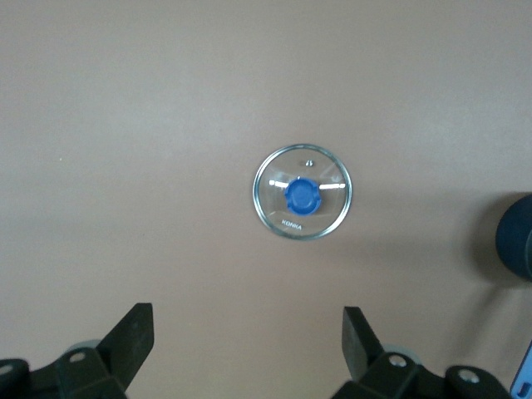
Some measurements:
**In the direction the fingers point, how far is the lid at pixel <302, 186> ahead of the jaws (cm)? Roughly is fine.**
About 36 cm.

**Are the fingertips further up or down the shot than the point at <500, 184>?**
In the shot, the fingertips appear further down.

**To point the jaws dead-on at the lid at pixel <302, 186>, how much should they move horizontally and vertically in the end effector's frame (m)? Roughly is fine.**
It's 0.06 m right and 0.06 m up.

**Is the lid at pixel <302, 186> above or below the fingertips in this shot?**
The lid at pixel <302, 186> appears above the fingertips in the shot.

